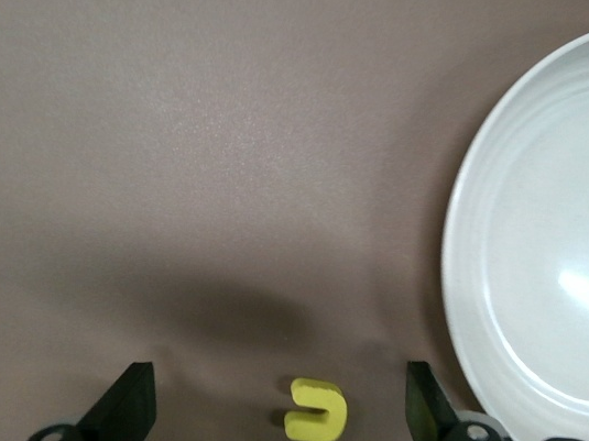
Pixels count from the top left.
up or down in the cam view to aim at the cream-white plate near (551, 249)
up
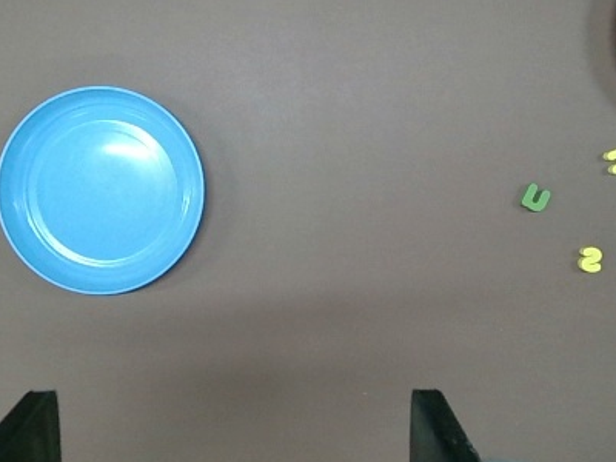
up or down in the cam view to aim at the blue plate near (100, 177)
up
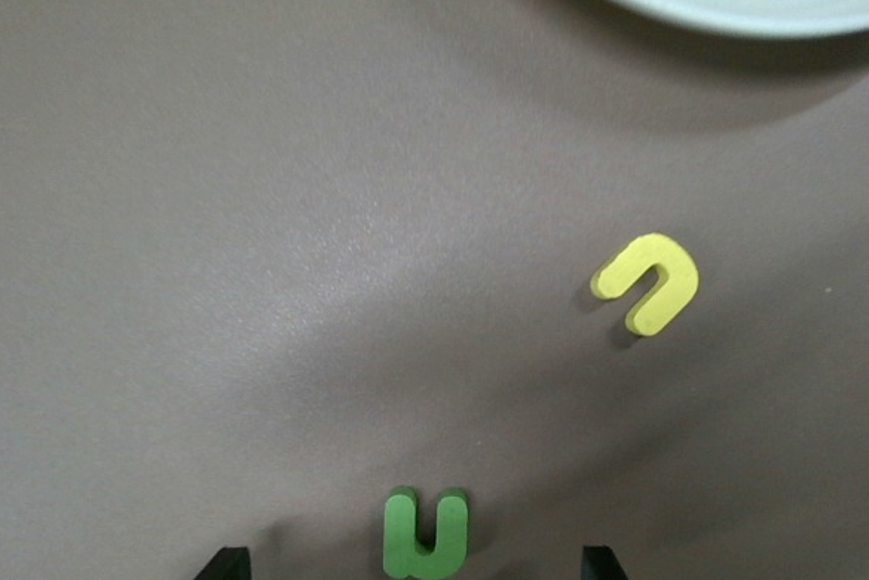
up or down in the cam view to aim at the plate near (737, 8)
up
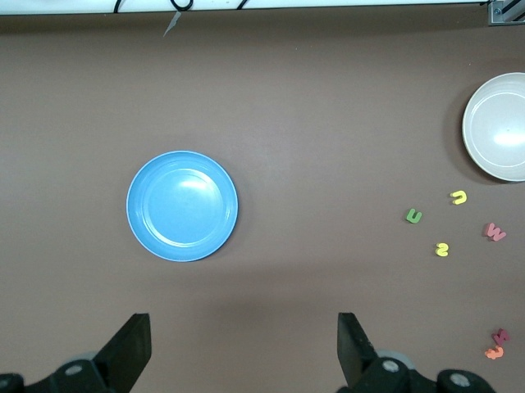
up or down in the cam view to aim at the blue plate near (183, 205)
up
